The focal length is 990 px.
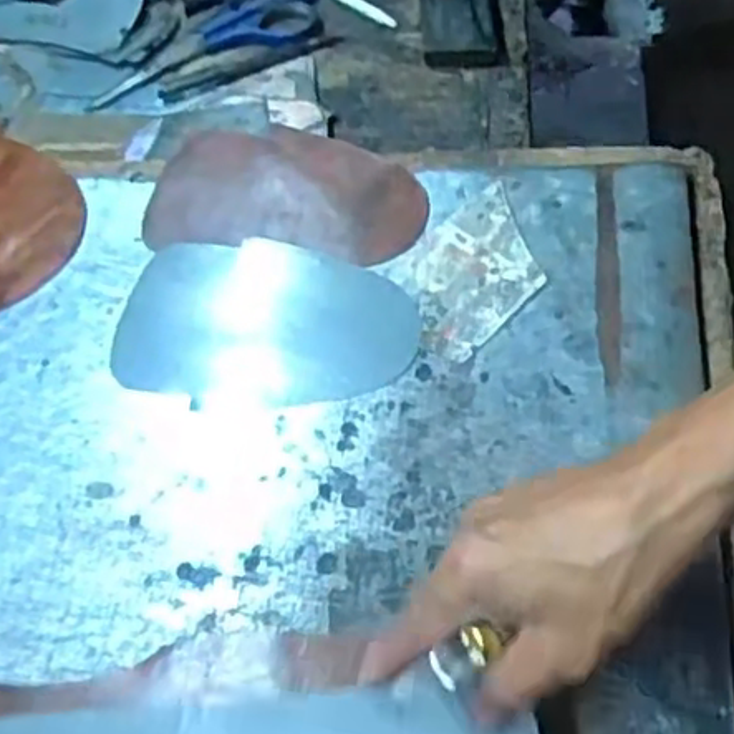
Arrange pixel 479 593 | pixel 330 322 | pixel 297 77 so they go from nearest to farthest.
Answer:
pixel 479 593 < pixel 330 322 < pixel 297 77

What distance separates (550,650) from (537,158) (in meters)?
0.314

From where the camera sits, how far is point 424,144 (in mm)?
642

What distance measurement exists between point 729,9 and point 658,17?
1108mm

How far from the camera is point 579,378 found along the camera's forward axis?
1.682ft

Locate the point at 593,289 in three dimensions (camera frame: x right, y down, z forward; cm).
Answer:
(12.4, -4.2, 53.4)

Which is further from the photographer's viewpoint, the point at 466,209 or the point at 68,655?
the point at 466,209

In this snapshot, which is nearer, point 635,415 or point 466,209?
point 635,415

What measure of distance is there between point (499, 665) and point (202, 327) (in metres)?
0.260

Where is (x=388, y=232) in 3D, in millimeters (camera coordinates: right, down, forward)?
(13, -79, 583)

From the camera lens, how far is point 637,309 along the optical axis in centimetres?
52.1

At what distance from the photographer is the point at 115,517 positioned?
20.68 inches

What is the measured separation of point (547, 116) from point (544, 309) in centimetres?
72.7

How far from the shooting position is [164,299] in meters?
0.575

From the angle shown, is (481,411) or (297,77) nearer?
(481,411)

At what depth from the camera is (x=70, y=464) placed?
1.775 ft

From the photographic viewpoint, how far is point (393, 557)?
1.616 ft

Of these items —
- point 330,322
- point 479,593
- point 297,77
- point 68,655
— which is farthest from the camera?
point 297,77

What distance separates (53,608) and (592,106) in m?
0.918

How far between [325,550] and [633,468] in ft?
0.609

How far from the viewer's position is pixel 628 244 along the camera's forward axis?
0.539 meters

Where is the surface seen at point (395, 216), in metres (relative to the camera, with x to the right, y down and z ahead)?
(0.017, -0.089, 0.585)

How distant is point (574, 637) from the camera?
1.179ft
